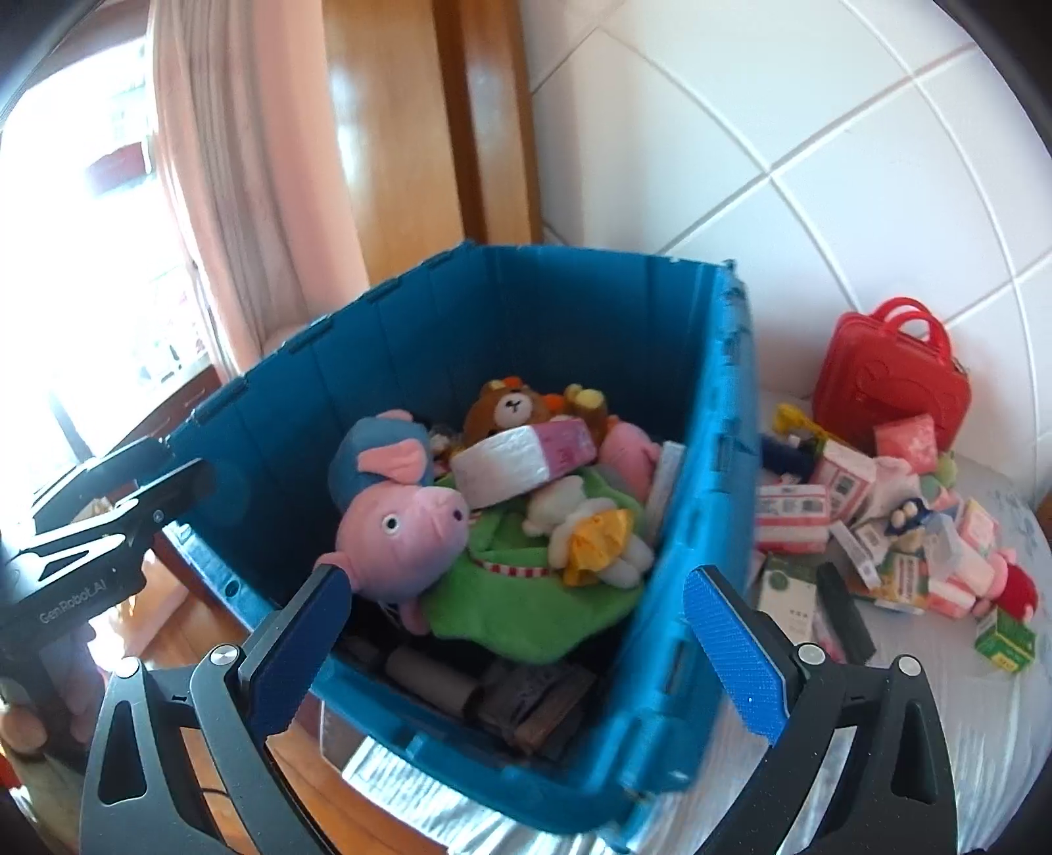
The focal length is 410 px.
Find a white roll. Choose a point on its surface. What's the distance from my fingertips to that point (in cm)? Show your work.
Where the fingertips would meet: at (522, 560), depth ≈ 12.9 cm
White roll: at (507, 464), depth ≈ 31.9 cm
Forward = object depth − fingertip depth = 31.9 − 12.9 = 19.0 cm
Right of the fingertips ≈ -1.1 cm
Down from the fingertips ≈ -2.4 cm
Distance = √(forward² + right² + down²) = √(19.0² + (-1.1)² + (-2.4)²) = 19.2 cm
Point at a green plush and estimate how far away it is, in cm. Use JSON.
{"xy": [526, 586], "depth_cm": 28.3}
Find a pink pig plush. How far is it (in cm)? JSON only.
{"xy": [402, 520], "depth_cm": 26.3}
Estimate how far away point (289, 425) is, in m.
0.339
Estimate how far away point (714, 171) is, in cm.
50.8
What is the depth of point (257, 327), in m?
1.027
